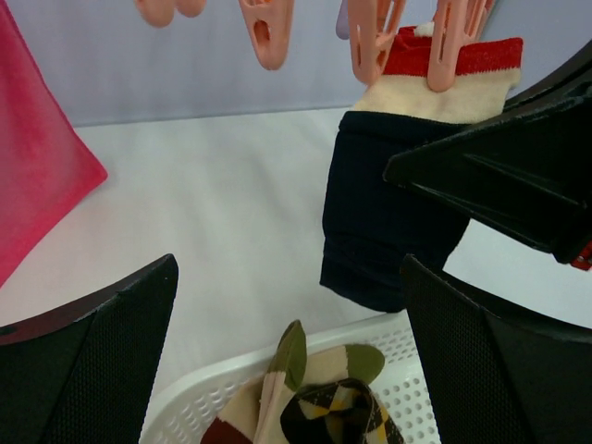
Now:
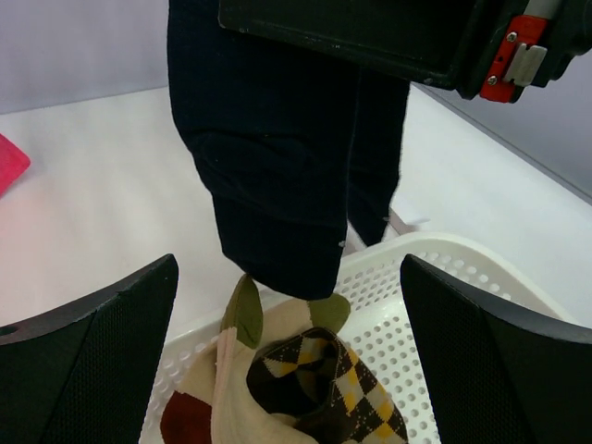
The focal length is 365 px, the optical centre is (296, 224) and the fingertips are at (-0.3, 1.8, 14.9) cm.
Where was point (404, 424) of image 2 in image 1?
out of view
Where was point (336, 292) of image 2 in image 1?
[373, 345]
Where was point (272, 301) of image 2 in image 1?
[316, 347]
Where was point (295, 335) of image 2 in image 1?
[331, 382]
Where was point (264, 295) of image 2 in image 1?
[310, 341]
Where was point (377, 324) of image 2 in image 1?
[407, 379]
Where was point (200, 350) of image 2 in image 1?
[244, 382]
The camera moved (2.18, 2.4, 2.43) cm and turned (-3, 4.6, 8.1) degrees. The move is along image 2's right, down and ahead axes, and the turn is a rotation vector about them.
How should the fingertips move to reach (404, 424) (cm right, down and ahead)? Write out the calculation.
Same point in image 1: out of view, so can't triangulate
Depth ~ 26.8 cm
Right of the camera ~ 8.0 cm
Down from the camera ~ 14.9 cm
From the fingertips = (right, down, depth) - fingertips = (8.0, 14.9, 26.8) - (-0.3, 1.8, 14.9) = (8.3, 13.1, 11.9) cm
Is that point where the fingertips would close? no
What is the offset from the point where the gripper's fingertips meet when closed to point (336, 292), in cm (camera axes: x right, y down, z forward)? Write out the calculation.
Same point in image 1: (373, 345)
Lens distortion: small
Corrected for the turn = (373, 345) rotated by (3, -4.6, -8.1) degrees = (356, 313)
Disparity in y = 313 - 292 = 21 px
Pixels from centre = 313 - 224 = 89 px
Depth = (focal length * move down - pixels from centre * move ahead) / disparity = (365 * 2.4 - 89 * 2.43) / 21 = (876 - 216.27) / 21 = 659.73 / 21 = 31.4 cm
Right of the camera = (x - centre x) * depth / focal length = (336 - 296) * 31.4 / 365 = 3.4 cm
Down from the camera = (y - centre y) * depth / focal length = (292 - 224) * 31.4 / 365 = 5.8 cm
From the fingertips = (right, down, depth) - fingertips = (3.4, 5.8, 31.4) - (-0.3, 1.8, 14.9) = (3.7, 4.0, 16.5) cm
Is that point where the fingertips would close? no
